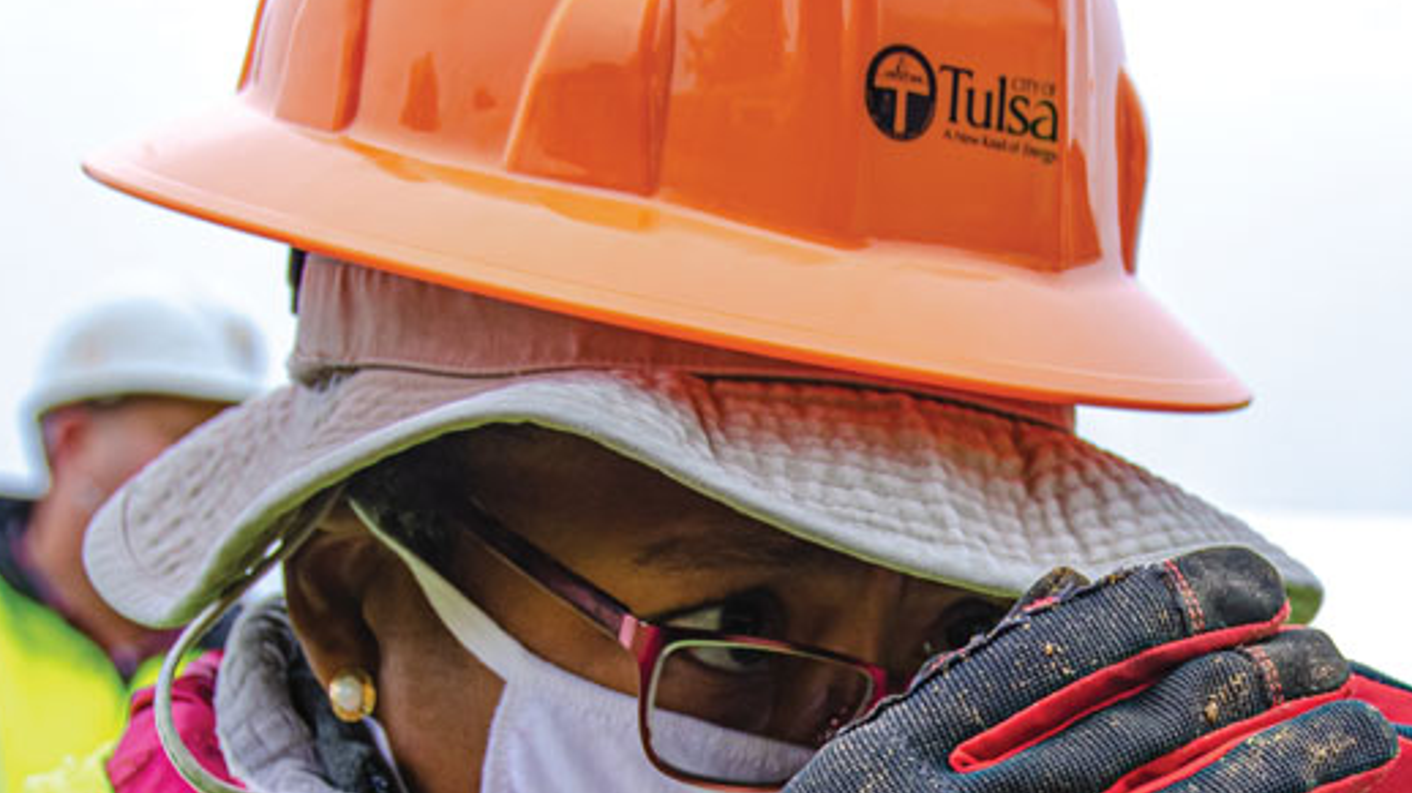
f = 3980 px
(1) From where this photo was taken, how far away is the surface at (857, 189)? Round it. Reply in plain English.
Solution: In this image, the depth of the surface at (857, 189) is roughly 44 inches.
(2) What is the depth value of the white sun hat located at (658, 418)? Round it. Reply in plain English.
Solution: The scene depth at the white sun hat located at (658, 418) is 41 inches.
(3) Estimate how far from the lens the eyeglasses is. Round it. Reply in plain English.
Solution: The estimated depth of the eyeglasses from the camera is 43 inches.
(4) What's the length of the vector from the eyeglasses located at (704, 679) to the white sun hat located at (658, 418)? Round it. Reply in plain English.
Solution: The real-world distance between the eyeglasses located at (704, 679) and the white sun hat located at (658, 418) is approximately 3 inches.
(5) Can you estimate how far the surface at (857, 189) is from the surface at (658, 742)? Round it. Reply in plain English.
Solution: The straight-line distance between the surface at (658, 742) and the surface at (857, 189) is 7 inches.
(6) What's the depth to the surface at (854, 649)? Round it. Reply in plain English.
Solution: The z-distance from the camera to the surface at (854, 649) is 43 inches.
